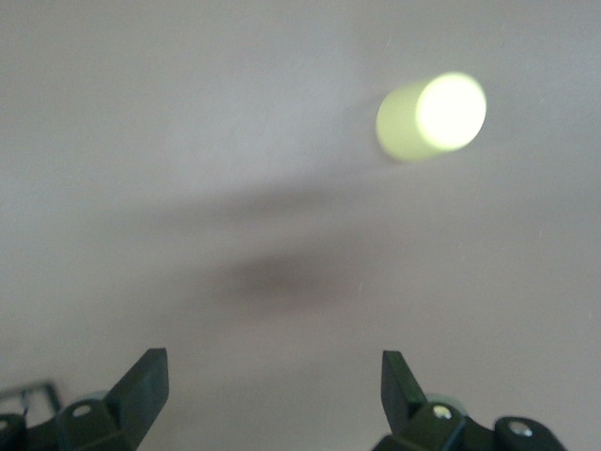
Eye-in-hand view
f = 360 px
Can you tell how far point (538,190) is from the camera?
0.384 m.
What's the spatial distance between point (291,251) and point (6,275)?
0.287 m.
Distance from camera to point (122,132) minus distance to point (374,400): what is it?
-0.067 m.
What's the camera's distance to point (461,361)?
0.411 m.
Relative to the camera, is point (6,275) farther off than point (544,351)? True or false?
False.
